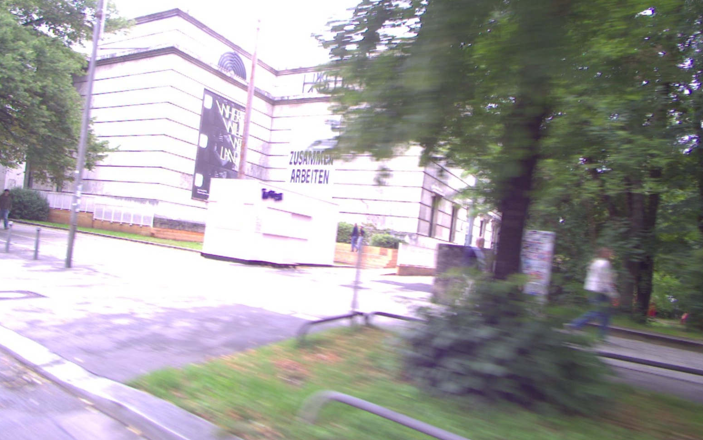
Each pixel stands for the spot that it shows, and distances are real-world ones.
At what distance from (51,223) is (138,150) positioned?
7.45 m

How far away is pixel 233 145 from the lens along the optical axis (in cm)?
3685

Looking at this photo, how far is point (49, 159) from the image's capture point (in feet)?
63.1

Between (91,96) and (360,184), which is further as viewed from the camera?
(360,184)

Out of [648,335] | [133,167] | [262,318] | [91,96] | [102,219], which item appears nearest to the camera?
[262,318]

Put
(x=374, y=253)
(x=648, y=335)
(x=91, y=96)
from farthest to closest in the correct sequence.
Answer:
1. (x=374, y=253)
2. (x=91, y=96)
3. (x=648, y=335)

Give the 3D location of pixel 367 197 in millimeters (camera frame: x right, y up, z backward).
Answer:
(1230, 1635, -34923)

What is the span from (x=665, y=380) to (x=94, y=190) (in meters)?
38.3

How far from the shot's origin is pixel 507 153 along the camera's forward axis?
464 centimetres

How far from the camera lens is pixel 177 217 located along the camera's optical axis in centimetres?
3256

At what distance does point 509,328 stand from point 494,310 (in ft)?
0.91

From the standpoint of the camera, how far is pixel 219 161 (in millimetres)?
35640

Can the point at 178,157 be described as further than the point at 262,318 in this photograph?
Yes

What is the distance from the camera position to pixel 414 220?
107 ft

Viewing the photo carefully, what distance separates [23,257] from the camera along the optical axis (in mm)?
11812

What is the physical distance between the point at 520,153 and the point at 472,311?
1.59 meters

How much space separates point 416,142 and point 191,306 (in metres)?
6.05

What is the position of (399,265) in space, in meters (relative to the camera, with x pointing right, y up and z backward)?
(2.43, -2.18, -22.30)

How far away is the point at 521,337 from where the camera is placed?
3.98 metres

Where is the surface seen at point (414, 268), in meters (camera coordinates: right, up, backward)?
(3.33, -2.52, -23.83)

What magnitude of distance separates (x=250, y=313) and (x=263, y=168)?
33635mm

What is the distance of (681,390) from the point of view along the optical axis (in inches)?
222

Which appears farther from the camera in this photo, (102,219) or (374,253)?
(102,219)
